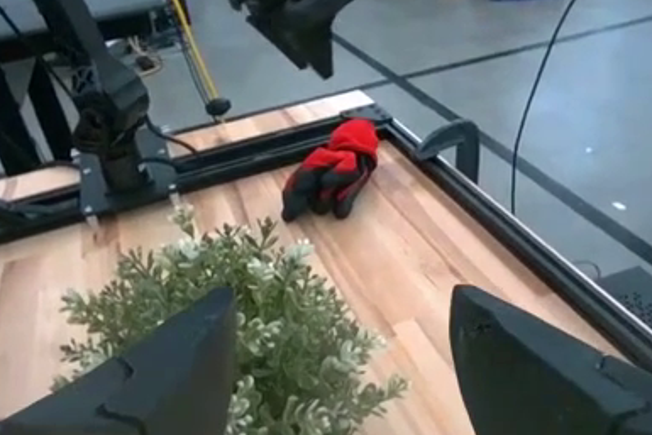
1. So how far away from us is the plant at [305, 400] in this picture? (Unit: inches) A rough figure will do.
10 inches
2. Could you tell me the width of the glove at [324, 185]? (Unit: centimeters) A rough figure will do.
7 centimeters
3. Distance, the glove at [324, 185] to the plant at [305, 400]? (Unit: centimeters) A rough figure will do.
39 centimeters
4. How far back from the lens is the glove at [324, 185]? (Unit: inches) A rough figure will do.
25 inches
